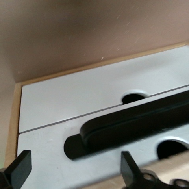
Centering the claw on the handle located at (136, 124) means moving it 65 mm right and 32 mm up.
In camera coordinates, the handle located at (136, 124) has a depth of 165 mm.
